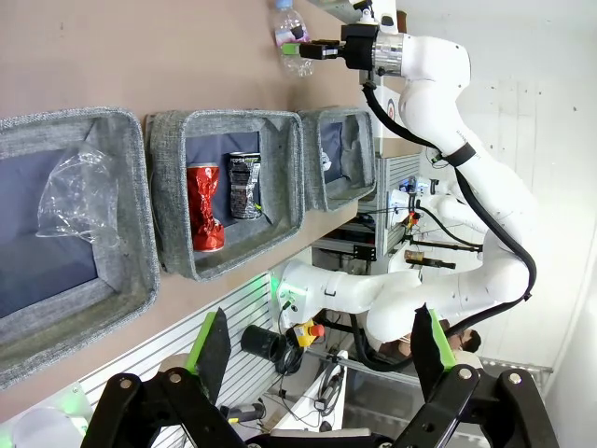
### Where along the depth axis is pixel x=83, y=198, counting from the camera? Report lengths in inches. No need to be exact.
13 in

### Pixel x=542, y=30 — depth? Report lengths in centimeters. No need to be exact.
246 cm

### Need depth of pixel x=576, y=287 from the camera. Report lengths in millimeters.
2814 mm

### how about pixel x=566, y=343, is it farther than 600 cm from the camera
nope

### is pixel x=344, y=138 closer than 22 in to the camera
nope

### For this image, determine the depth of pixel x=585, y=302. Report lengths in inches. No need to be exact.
102 in

